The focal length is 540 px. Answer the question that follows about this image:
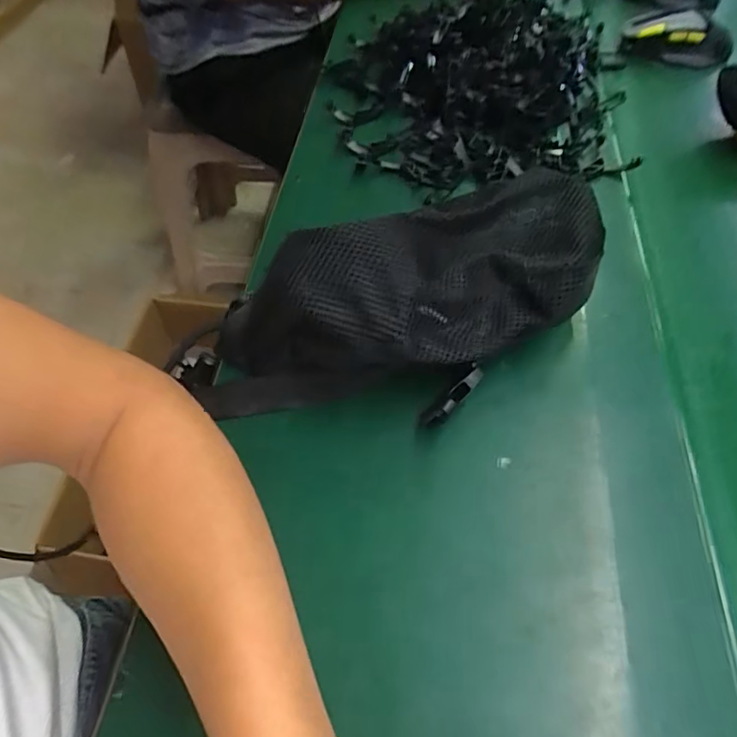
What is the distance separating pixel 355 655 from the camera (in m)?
0.265

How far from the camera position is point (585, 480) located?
0.310 metres

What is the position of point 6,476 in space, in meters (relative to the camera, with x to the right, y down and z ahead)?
(-0.393, 0.118, 0.583)

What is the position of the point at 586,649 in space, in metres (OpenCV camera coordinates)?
(0.105, 0.135, 0.259)

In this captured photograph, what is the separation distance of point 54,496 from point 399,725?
51.6 centimetres

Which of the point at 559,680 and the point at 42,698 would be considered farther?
the point at 42,698

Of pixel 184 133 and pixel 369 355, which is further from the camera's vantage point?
pixel 184 133

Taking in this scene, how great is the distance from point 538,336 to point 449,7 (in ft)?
1.495

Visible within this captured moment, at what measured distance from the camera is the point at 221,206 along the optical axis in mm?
1526

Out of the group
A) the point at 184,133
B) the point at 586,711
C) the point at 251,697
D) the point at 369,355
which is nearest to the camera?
the point at 251,697

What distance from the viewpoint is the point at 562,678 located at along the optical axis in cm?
25.4

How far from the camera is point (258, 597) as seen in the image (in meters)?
0.229

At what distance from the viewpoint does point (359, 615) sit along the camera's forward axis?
0.904ft

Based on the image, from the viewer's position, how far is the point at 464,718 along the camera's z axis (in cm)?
24.7

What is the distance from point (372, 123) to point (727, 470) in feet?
1.392

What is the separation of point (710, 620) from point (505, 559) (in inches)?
3.93

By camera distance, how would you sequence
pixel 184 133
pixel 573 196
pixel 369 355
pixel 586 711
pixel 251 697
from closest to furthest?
1. pixel 251 697
2. pixel 586 711
3. pixel 369 355
4. pixel 573 196
5. pixel 184 133

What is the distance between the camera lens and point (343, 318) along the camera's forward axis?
0.302m

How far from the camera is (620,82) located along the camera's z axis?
574mm

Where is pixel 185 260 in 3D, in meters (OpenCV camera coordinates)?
(-0.408, -0.240, 1.200)

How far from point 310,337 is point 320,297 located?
24mm

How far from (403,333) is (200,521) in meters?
0.144

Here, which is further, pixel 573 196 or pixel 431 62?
pixel 431 62
